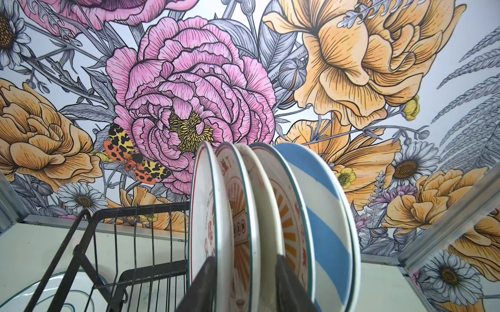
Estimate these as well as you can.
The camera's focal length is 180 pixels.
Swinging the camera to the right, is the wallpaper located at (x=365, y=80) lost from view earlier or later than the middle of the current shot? later
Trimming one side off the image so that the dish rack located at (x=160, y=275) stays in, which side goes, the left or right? right
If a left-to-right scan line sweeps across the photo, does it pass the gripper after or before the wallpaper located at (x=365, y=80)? before
